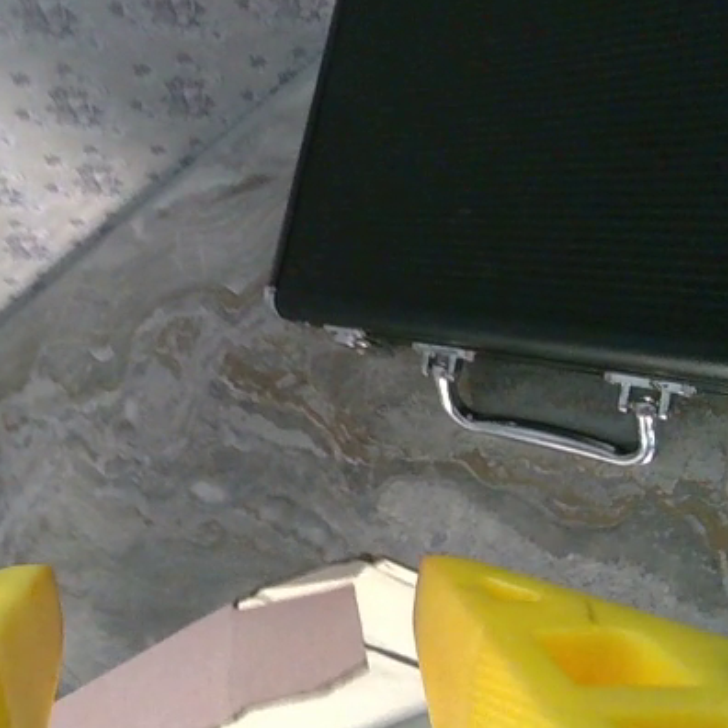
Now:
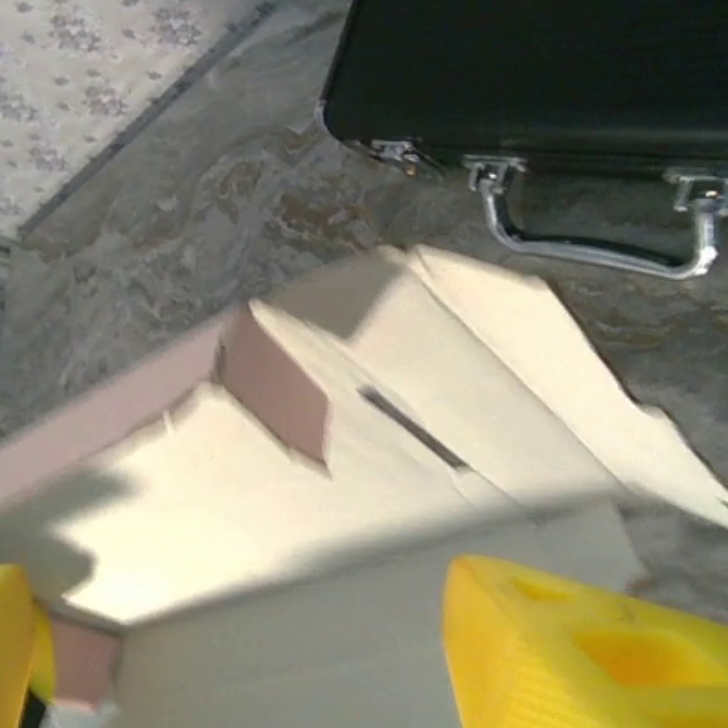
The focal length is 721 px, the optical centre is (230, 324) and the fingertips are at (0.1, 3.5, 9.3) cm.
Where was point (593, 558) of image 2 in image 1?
out of view
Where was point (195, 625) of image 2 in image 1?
out of view
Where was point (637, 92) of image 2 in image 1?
[578, 316]
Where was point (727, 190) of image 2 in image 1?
[662, 398]
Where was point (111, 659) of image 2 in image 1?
out of view
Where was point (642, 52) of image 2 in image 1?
[578, 280]
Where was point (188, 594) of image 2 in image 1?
out of view
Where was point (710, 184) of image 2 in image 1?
[647, 391]
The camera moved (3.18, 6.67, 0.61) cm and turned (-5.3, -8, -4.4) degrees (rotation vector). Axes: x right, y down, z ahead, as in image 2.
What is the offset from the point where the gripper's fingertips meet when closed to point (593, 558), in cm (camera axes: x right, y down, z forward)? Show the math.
Match in image 1: out of view, so can't triangulate
Depth ~ 20.1 cm
Right of the camera = (x - centre x) * depth / focal length = (593 - 230) * 20.1 / 721 = 10.1 cm
Down from the camera = (y - centre y) * depth / focal length = (558 - 324) * 20.1 / 721 = 6.5 cm
Offset = (right, down, depth) - fingertips = (10.1, 6.5, 20.1) - (0.1, 3.5, 9.3) = (10.0, 3.0, 10.8) cm
Between the fingers? no
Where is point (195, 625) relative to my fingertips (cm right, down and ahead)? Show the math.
Match in image 1: out of view, so can't triangulate
Depth ~ 29.0 cm
Right of the camera = (x - centre x) * depth / focal length = (195 - 230) * 29.0 / 721 = -1.4 cm
Down from the camera = (y - centre y) * depth / focal length = (625 - 324) * 29.0 / 721 = 12.1 cm
Offset = (right, down, depth) - fingertips = (-1.4, 12.1, 29.0) - (0.1, 3.5, 9.3) = (-1.5, 8.6, 19.7) cm
Between the fingers? no
